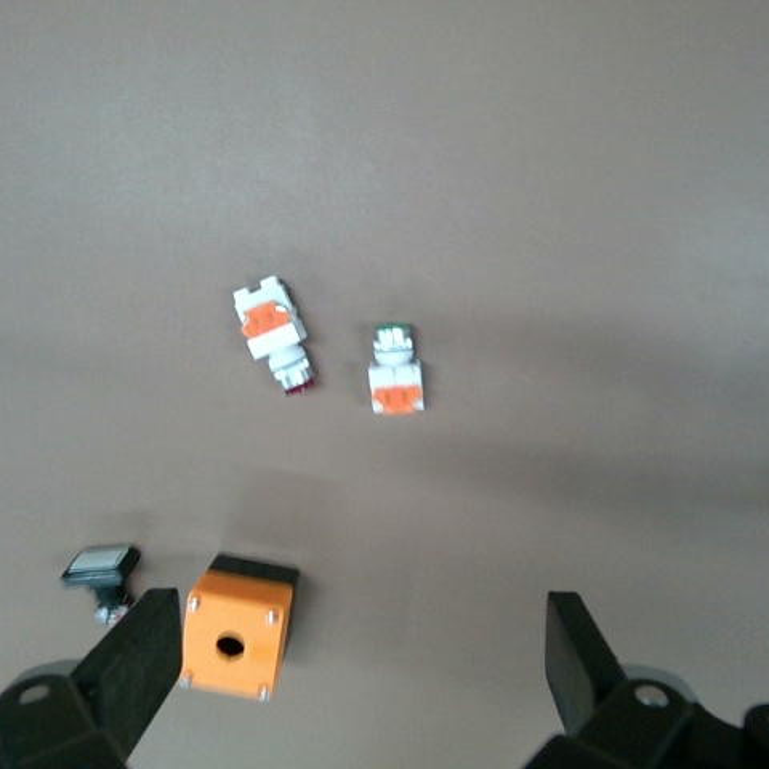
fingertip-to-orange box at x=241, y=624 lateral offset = 11cm to the left.
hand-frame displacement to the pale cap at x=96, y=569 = 23cm to the left, then 11cm down, then 31cm forward.
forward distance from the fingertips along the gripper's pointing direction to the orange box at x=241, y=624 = 28cm.
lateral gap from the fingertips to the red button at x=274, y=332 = 8cm to the left.
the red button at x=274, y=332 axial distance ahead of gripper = 28cm.
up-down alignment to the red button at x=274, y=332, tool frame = 8cm up.
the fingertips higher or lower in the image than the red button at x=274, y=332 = Lower.
